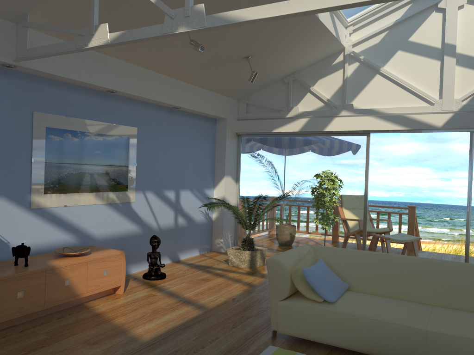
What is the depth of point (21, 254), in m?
3.49
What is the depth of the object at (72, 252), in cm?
404.7
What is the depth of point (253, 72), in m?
5.45
